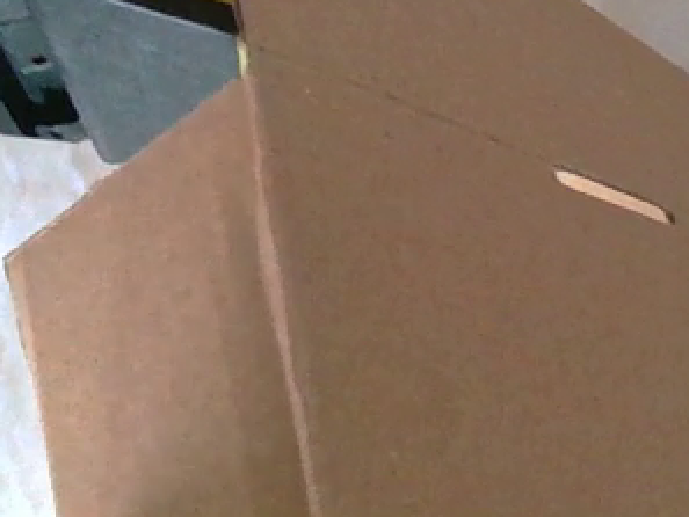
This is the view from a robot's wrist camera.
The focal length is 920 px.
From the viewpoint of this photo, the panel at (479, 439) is 0.096m away.
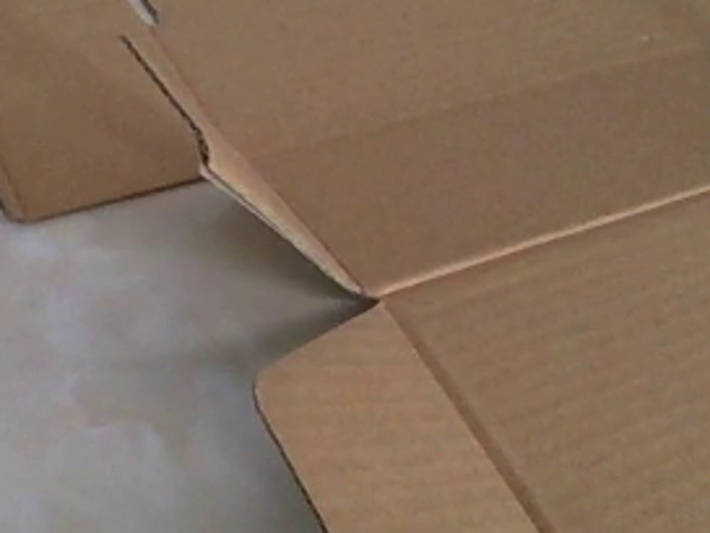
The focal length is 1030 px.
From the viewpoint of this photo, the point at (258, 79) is 0.253m away.
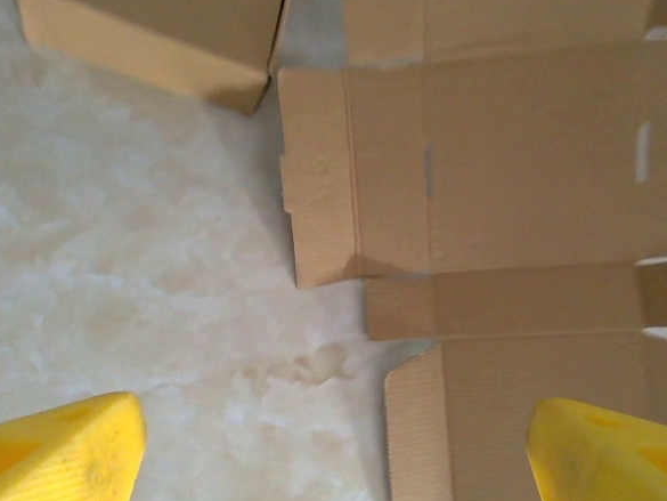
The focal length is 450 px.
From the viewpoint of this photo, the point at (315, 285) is 0.322m away.
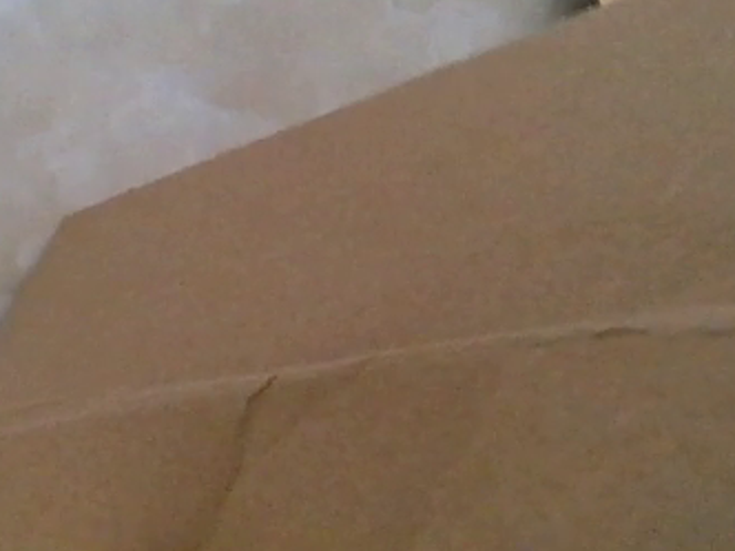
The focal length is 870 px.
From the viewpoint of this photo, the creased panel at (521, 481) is 0.069m away.
